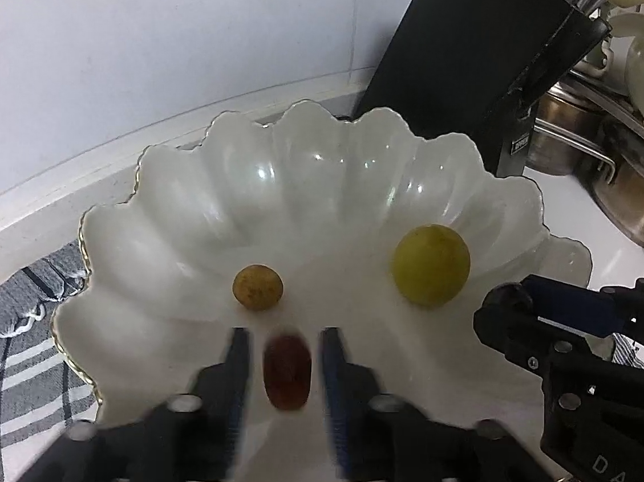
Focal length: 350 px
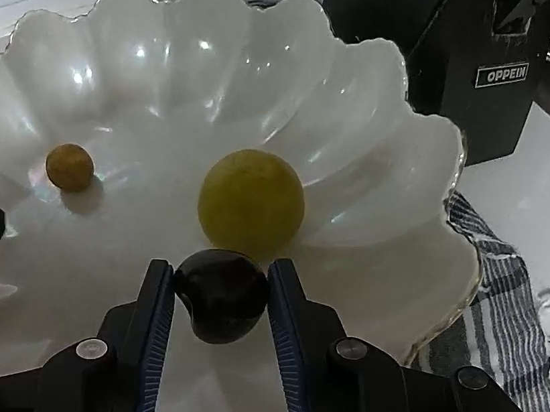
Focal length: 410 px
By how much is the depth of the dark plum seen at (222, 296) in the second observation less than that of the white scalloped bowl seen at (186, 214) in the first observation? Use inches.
4.3 inches
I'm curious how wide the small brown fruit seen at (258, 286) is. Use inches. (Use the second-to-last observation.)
1.1 inches
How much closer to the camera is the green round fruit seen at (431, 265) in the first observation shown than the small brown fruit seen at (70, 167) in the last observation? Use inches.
1.2 inches
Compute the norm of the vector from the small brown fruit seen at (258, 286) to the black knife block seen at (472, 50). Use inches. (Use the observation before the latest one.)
8.7 inches
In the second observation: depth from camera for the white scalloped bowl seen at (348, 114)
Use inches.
8.2 inches
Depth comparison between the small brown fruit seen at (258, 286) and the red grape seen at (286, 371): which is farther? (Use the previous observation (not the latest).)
The small brown fruit
